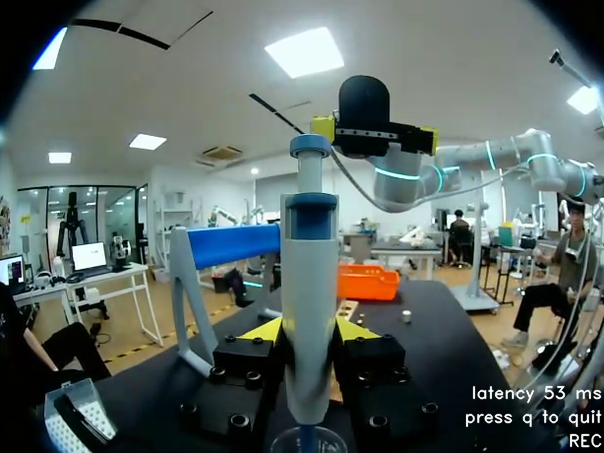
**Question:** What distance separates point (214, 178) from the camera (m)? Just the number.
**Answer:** 5.38

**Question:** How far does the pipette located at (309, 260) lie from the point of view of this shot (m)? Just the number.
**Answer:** 0.08

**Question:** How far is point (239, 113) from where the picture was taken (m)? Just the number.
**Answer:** 2.61

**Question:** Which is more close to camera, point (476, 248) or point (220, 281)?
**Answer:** point (476, 248)

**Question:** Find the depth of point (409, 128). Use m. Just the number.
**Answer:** 0.21

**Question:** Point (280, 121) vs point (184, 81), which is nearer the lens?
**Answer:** point (184, 81)

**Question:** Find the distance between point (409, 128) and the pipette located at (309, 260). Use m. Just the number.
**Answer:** 0.23

